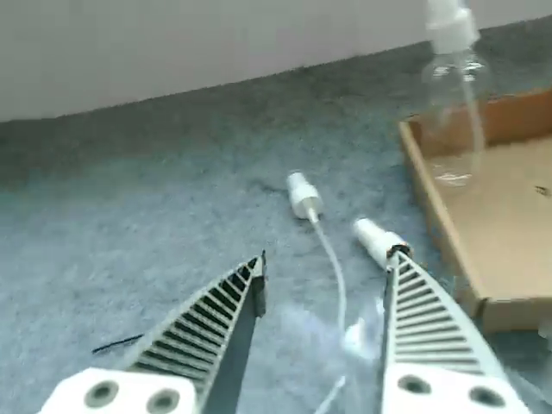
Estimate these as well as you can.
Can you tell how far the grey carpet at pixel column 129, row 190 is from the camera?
Approx. 39.1 centimetres.
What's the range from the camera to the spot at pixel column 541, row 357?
Approx. 21.0 centimetres.
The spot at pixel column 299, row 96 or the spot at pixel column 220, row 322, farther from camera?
The spot at pixel column 299, row 96.
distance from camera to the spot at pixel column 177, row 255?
Approx. 32.0 centimetres.
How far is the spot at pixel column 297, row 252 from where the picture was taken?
Approx. 29.3 centimetres.
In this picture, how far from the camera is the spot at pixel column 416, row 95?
Approx. 37.7 centimetres.
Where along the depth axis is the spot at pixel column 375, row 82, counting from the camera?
Approx. 40.6 centimetres.
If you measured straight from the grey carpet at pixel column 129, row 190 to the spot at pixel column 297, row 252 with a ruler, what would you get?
Approx. 19.7 centimetres.
